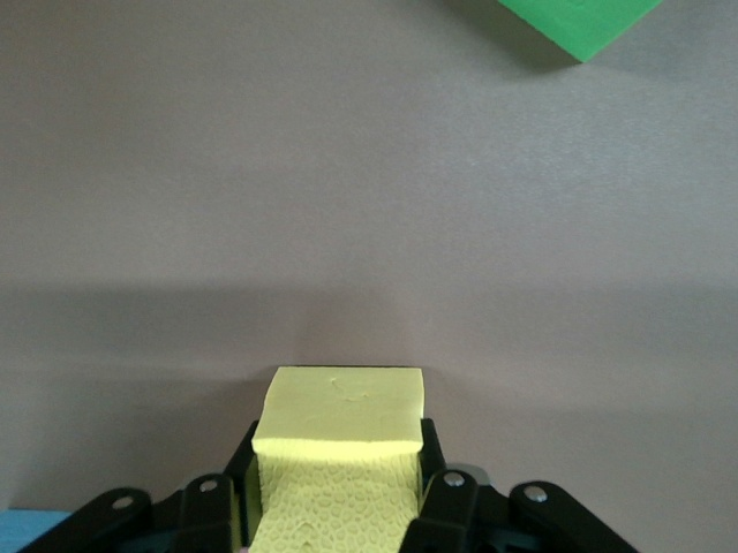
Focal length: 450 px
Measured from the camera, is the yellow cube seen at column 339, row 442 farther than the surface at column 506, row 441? no
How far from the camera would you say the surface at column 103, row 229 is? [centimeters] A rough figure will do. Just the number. 19
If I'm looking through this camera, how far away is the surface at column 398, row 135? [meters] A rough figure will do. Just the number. 0.19
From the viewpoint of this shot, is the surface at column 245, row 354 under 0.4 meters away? yes
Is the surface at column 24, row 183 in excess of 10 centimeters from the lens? yes
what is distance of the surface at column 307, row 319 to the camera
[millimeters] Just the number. 195
